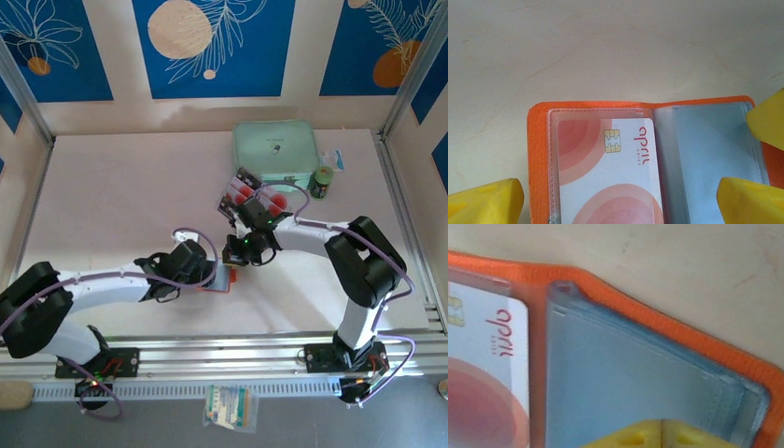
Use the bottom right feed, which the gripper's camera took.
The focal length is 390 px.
In the wrist image, what vertical offset does the card holder at (x=668, y=332) have from the end effector's pointing axis? Round it.
Answer: up 2 cm
With depth held fixed, what translation aligns the gripper with the sleeves at (x=629, y=379)? Round it.
Answer: left 1 cm, up 0 cm
How far away does the sleeves at (x=629, y=379) sit from the point where this was shot?
Options: 7 cm | 11 cm
Answer: 11 cm
How far must the jaws travel forward to reach the level of the card holder at (x=668, y=332)? Round it.
Answer: 2 cm
